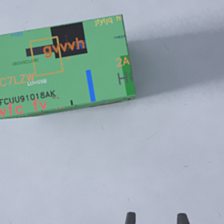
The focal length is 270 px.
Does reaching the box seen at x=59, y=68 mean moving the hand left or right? Left.
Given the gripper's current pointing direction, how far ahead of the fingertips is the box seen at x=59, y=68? 5.4 centimetres.
